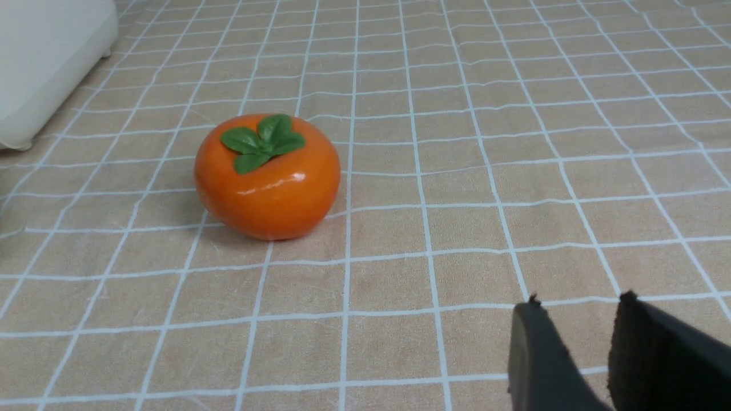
Is the distance from the camera to the spot at (698, 152) smaller than the distance from the camera to the spot at (125, 299)? Answer yes or no.
no
Determine whether the spot at (302, 231) is positioned at a distance of less than 200 millimeters from the camera. Answer yes or no.
no
I want the one farther from the camera, the spot at (324, 149) or the spot at (156, 179).
the spot at (156, 179)
Depth to the spot at (112, 258), please. Roughly is fine.
319 millimeters
the depth at the spot at (585, 366)? Roughly is fine.
241 millimeters
Measure the spot at (698, 152) to the spot at (125, 299), straight line. Roughly is fine.
373 millimeters
